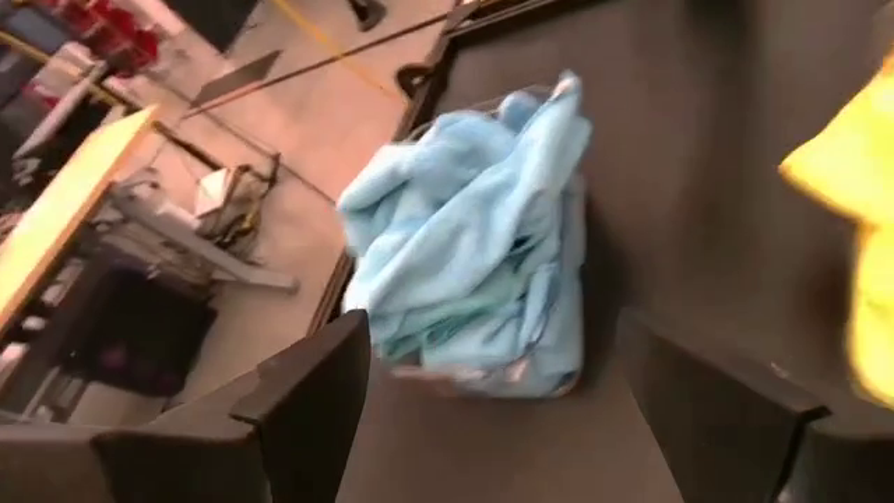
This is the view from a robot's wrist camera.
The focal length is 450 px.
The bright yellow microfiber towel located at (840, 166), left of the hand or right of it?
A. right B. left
A.

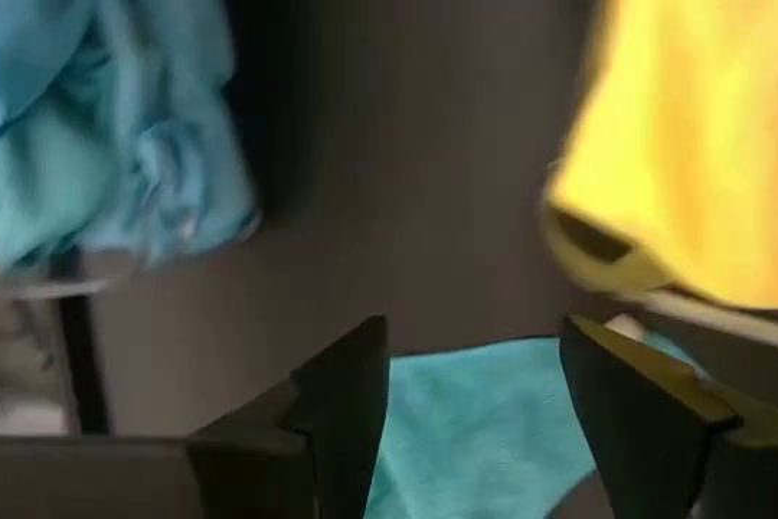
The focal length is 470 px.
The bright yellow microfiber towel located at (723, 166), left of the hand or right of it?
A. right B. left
A.

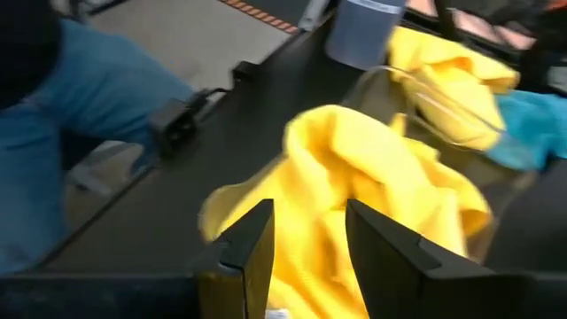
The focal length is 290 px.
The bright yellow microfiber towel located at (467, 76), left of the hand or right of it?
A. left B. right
B.

